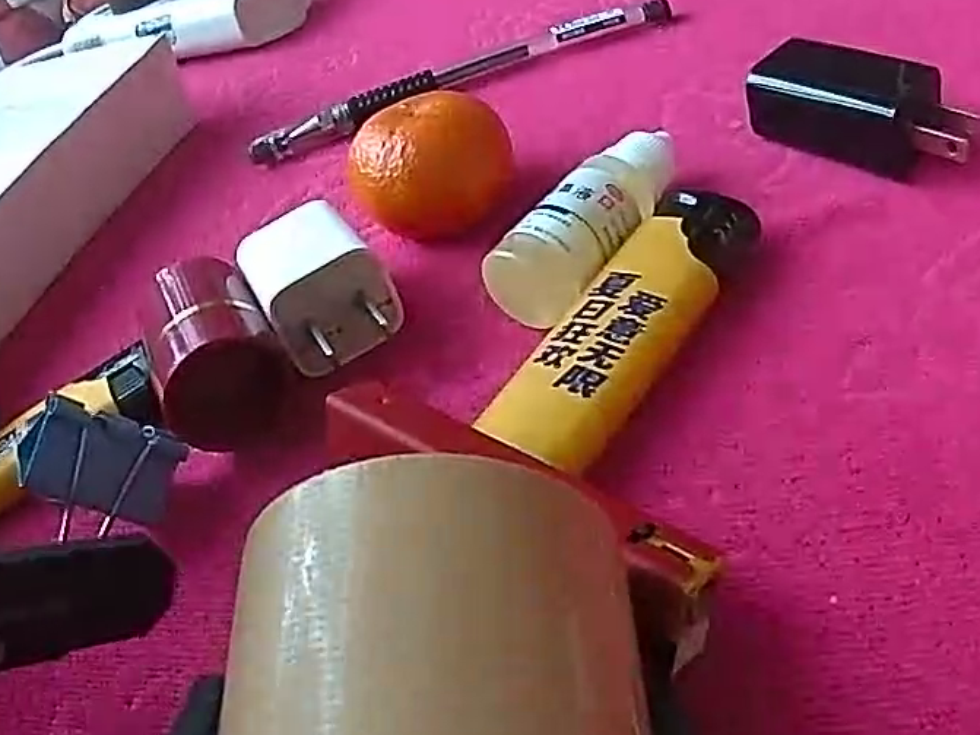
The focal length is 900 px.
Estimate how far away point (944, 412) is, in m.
0.14
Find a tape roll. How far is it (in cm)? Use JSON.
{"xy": [434, 716], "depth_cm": 8.4}
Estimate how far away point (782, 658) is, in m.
0.12
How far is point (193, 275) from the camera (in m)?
0.20
